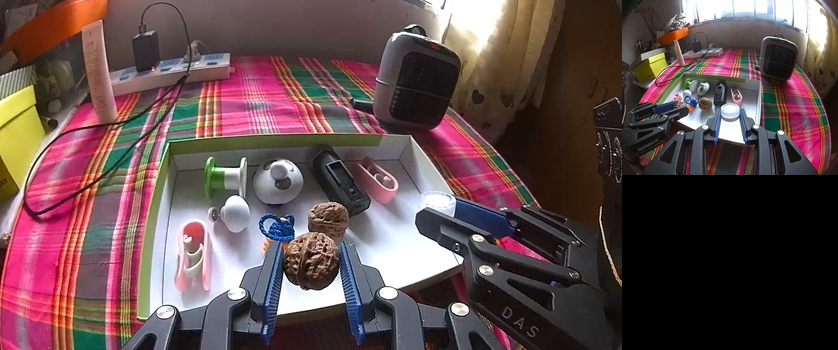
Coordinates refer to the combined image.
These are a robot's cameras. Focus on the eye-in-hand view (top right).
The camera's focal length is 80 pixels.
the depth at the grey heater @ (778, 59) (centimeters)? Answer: Close to 19.3 cm.
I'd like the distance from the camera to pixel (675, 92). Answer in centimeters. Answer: About 21.9 cm from the camera.
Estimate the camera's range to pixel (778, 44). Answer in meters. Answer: Looks like 0.170 m.
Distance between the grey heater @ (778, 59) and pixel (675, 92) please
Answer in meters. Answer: Estimated: 0.323 m.
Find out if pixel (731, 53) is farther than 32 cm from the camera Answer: yes
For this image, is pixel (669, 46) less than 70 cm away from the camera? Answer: yes
